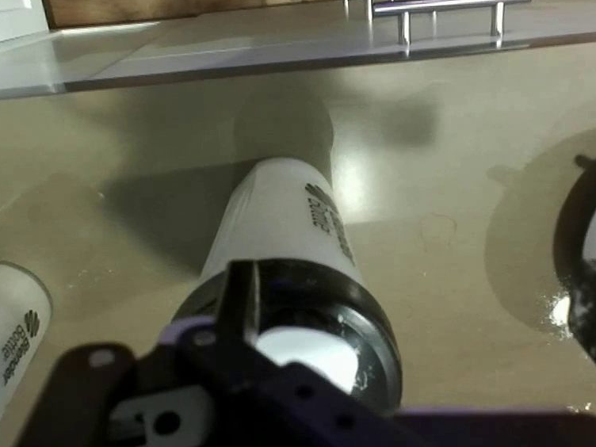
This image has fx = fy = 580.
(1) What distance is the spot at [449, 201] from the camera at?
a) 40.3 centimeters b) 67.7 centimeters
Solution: a)
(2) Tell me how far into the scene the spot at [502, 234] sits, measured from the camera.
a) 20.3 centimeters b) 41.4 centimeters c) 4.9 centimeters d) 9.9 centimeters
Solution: b)
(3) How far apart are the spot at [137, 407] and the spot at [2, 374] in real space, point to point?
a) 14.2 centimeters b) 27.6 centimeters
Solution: b)
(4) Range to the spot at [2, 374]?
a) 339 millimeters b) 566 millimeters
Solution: a)
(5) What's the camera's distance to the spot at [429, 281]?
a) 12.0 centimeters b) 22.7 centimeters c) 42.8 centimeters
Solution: c)
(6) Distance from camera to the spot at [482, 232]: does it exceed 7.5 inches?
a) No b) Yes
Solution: b)
